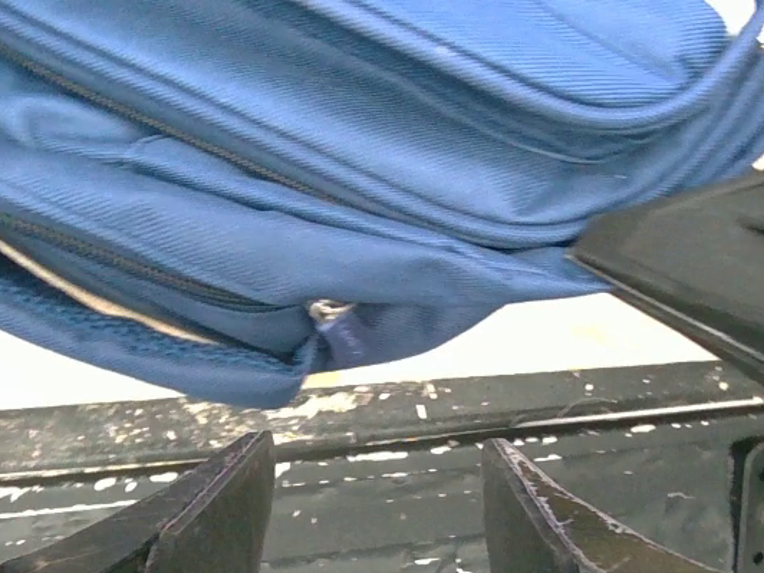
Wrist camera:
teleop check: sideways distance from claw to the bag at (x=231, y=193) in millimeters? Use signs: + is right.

-36

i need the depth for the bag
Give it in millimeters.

152

